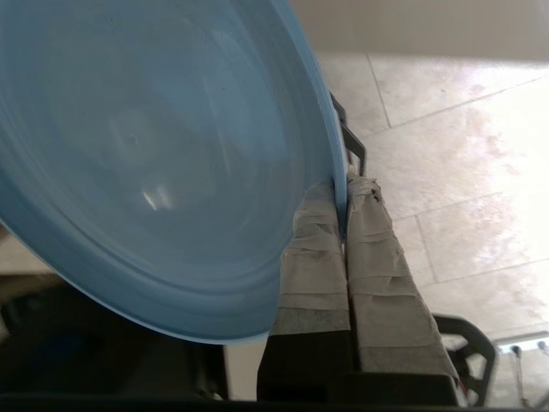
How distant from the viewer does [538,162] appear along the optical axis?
1.073 meters

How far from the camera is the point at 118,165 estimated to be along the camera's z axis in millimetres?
198

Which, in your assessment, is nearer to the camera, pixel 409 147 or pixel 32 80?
pixel 32 80

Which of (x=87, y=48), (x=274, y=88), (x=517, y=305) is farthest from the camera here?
(x=517, y=305)

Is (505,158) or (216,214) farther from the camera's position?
(505,158)

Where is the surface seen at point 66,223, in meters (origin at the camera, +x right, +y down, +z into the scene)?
(-0.110, 0.009, 0.206)

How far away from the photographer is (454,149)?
1.105m

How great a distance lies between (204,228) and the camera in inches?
7.71

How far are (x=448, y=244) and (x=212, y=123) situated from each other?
1.312 metres

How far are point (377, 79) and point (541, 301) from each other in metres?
1.092

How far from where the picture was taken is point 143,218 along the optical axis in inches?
8.14

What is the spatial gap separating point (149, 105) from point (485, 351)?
370mm

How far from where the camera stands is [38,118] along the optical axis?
189mm

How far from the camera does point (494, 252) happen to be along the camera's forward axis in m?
1.268

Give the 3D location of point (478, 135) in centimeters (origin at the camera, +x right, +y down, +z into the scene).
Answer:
(62.4, -21.6, 107.0)

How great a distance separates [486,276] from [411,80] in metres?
0.814

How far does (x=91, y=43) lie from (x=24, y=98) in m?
0.047

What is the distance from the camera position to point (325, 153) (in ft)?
0.443

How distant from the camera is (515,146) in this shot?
1.064 meters

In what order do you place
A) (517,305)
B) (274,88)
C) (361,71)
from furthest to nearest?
(517,305), (361,71), (274,88)

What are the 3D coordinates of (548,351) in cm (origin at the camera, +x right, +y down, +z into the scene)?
(117.8, 62.6, 147.0)

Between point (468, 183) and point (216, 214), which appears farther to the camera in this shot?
point (468, 183)

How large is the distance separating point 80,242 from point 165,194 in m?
0.055
